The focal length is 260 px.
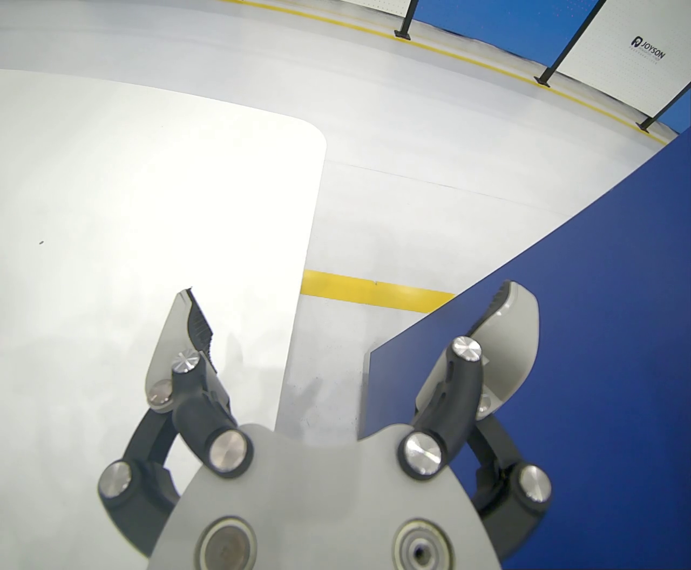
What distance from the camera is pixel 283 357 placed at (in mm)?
208

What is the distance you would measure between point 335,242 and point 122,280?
0.853m

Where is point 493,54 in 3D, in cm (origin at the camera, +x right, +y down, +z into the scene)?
(139.4, -207.6, 222.3)

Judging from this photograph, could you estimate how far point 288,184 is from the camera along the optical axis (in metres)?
0.293

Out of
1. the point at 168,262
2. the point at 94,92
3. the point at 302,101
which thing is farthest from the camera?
the point at 302,101

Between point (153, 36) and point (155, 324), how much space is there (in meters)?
2.283

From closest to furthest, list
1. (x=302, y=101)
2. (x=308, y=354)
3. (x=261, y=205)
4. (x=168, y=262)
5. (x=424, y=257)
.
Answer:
(x=168, y=262), (x=261, y=205), (x=308, y=354), (x=424, y=257), (x=302, y=101)

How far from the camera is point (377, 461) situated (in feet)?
0.194

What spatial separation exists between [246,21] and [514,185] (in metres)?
2.168

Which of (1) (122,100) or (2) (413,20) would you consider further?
(2) (413,20)

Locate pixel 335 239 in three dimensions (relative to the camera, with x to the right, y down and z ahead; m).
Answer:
(-0.030, -0.153, 1.040)

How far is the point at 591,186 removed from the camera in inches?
63.20

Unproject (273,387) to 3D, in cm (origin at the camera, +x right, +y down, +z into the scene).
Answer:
(-5.3, 8.3, 19.6)

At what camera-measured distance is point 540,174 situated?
5.011 feet

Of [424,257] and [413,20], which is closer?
[424,257]

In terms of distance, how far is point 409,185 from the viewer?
1252 mm

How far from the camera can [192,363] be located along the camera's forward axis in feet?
0.277

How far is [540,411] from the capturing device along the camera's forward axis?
0.196m

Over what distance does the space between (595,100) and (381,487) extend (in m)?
3.895

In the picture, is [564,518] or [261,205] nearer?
[564,518]

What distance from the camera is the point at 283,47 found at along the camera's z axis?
1.644 meters

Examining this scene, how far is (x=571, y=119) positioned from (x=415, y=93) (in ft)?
4.962

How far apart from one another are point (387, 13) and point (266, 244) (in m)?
3.144
